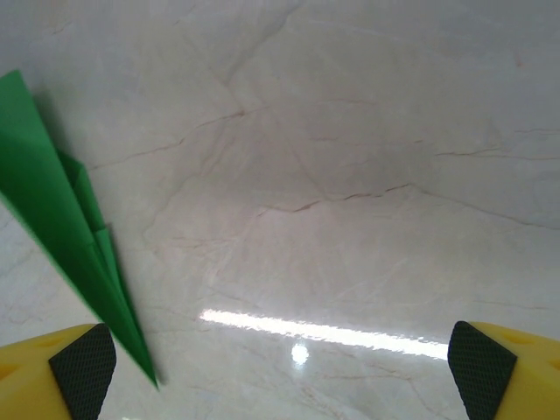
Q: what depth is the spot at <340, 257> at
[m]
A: 0.157 m
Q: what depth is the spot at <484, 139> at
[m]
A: 0.133 m
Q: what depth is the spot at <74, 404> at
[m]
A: 0.078 m
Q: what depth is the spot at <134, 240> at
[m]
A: 0.195 m
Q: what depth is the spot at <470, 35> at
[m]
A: 0.130 m
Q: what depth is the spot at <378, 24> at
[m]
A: 0.140 m
